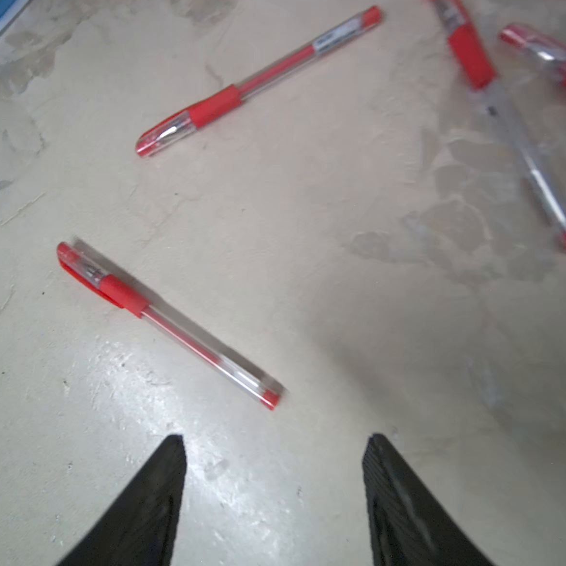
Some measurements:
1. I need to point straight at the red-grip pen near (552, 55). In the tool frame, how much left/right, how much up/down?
13.3 centimeters to the right; 10.5 centimeters up
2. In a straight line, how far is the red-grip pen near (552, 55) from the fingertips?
21.0 centimeters
